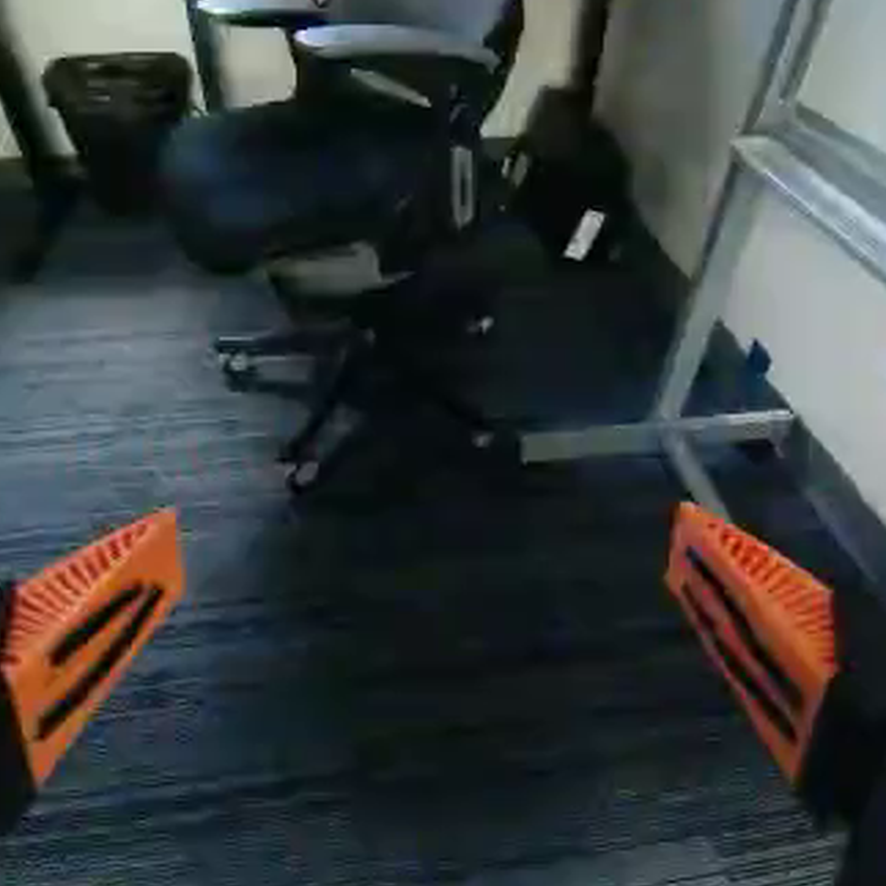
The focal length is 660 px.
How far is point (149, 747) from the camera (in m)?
0.874
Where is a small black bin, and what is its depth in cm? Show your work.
Location: (119, 124)
Edge pixels: (116, 53), (116, 212)
Apparent span = 212 - 53 = 159 px
Real span ~ 43.9 cm
Depth = focal length * real span / apparent span = 660 * 43.9 / 159 = 182.2 cm
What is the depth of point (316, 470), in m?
1.205
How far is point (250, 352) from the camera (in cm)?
143.3
